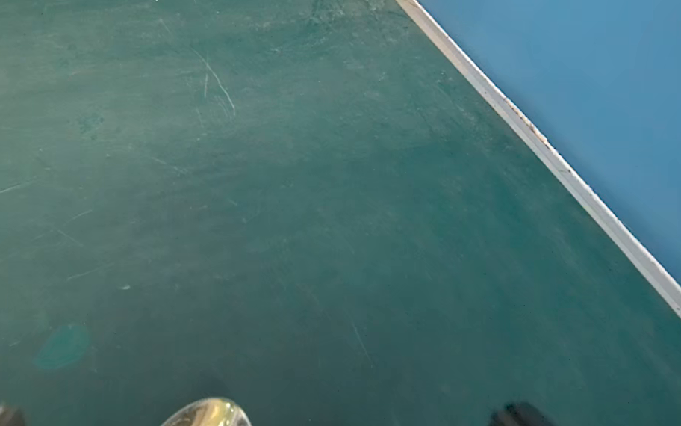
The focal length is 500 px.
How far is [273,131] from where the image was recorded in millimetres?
275

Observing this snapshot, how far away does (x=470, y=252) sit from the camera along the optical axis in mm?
252

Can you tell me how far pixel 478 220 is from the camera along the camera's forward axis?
0.266 metres

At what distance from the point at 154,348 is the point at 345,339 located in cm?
7.5

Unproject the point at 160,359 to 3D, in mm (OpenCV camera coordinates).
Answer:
(-69, 51, 185)

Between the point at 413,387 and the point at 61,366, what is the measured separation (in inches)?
5.20

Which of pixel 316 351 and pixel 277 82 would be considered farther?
pixel 277 82

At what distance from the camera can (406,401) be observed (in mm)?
200

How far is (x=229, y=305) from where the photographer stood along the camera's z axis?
206mm

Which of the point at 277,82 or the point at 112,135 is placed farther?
the point at 277,82

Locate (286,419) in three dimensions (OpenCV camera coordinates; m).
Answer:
(-0.021, 0.068, 0.184)

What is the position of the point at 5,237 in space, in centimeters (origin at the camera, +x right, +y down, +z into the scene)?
(-14.7, 1.1, 19.9)

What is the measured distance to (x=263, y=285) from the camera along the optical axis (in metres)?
0.215

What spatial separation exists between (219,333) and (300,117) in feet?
0.438

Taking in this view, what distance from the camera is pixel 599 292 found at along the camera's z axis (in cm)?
25.2

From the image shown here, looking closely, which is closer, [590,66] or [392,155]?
[392,155]

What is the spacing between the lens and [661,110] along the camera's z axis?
0.288m

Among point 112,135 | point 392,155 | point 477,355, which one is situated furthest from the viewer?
point 392,155

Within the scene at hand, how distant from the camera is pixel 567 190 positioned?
0.956 ft

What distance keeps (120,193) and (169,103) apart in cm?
6.8

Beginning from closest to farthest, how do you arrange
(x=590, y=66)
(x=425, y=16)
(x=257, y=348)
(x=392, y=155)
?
1. (x=257, y=348)
2. (x=392, y=155)
3. (x=590, y=66)
4. (x=425, y=16)

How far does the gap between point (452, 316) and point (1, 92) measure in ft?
0.848

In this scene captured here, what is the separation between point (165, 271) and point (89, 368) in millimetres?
47
